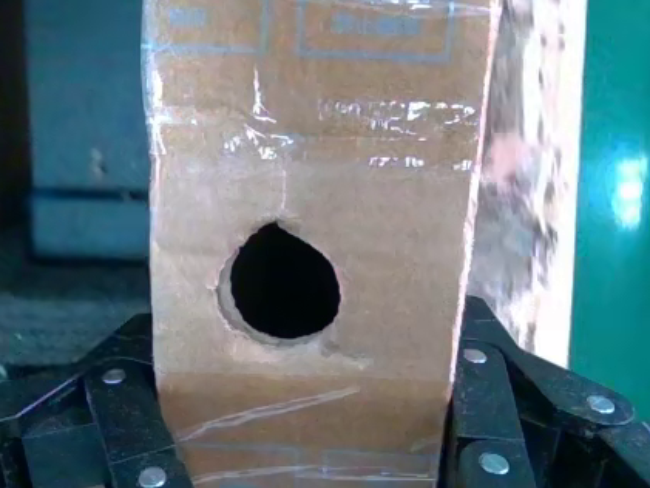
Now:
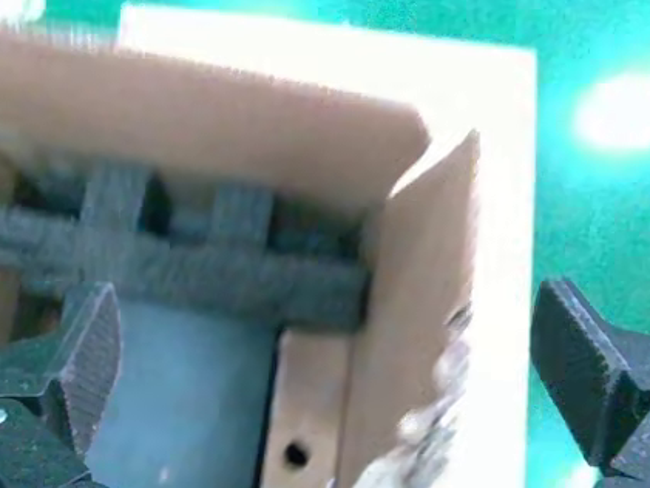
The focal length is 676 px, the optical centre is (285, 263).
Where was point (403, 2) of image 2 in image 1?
out of view
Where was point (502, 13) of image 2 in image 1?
out of view
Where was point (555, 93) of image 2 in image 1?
out of view
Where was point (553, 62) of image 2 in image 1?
out of view
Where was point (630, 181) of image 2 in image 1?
out of view
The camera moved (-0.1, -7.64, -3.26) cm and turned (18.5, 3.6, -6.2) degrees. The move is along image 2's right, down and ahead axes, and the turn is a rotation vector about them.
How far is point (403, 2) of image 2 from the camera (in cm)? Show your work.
Match in image 1: out of view, so can't triangulate
Depth ≈ 48.0 cm
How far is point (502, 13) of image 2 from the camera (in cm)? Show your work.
Match in image 1: out of view, so can't triangulate
Depth ≈ 48.2 cm
